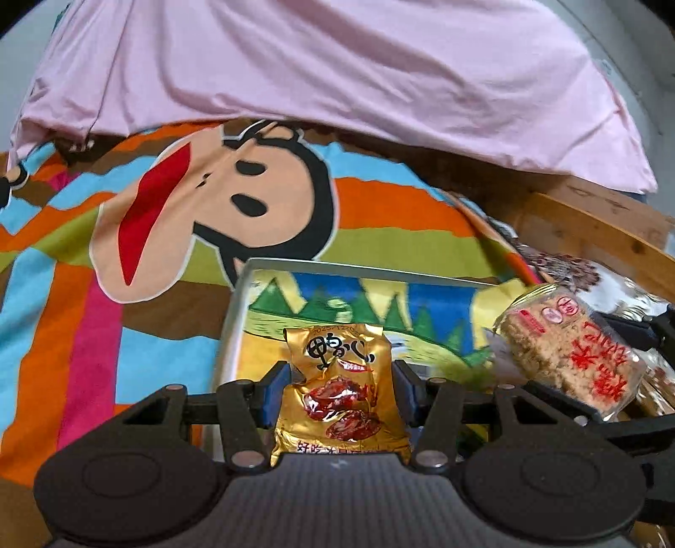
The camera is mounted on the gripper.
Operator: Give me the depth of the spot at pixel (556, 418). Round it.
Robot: 7 cm
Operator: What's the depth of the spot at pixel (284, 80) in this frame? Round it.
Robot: 46 cm
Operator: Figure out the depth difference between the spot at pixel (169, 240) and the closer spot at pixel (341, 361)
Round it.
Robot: 13 cm
